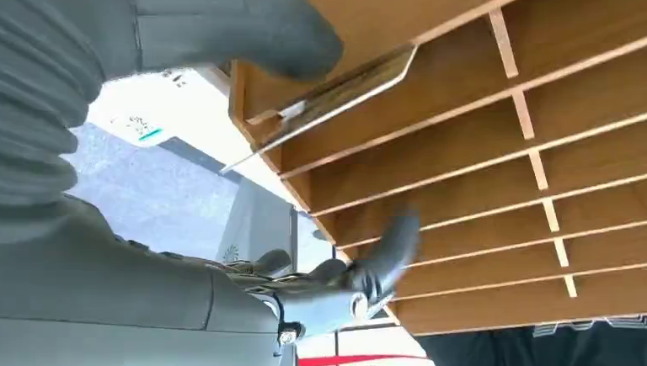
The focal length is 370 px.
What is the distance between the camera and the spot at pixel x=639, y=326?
It's roughly 27 in from the lens.

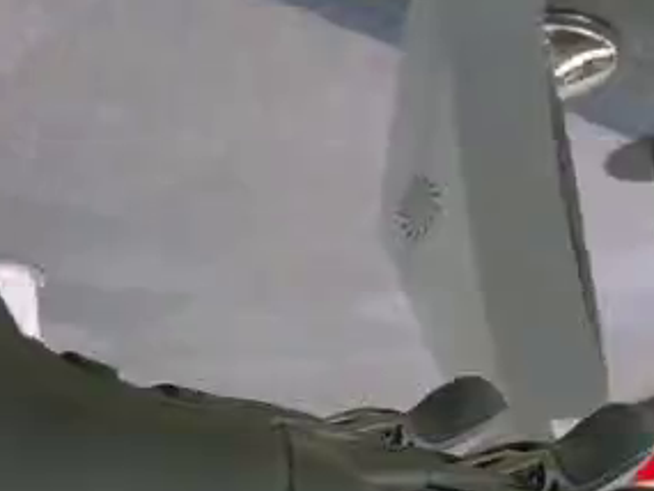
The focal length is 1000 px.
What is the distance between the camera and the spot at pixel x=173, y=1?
It's roughly 77 in from the lens.

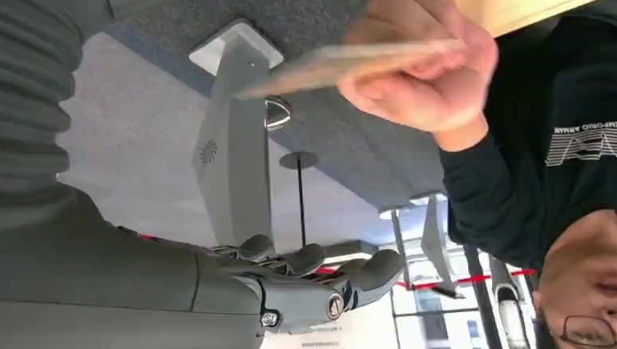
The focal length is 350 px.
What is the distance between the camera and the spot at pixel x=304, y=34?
It's roughly 57 in from the lens.

